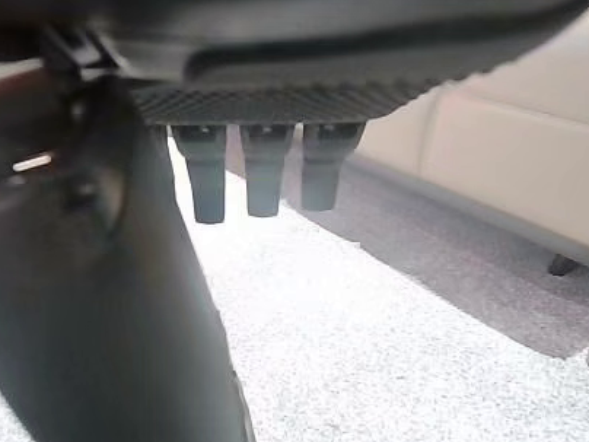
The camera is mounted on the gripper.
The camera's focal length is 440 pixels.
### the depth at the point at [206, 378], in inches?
3.0 inches.

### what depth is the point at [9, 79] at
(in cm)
5.1 centimetres.

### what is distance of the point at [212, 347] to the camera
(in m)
0.078 metres.

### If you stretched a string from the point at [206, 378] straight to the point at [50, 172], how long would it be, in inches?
1.8 inches.

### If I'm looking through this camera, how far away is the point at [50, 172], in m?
0.051 metres.

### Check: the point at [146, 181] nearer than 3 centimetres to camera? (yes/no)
No.

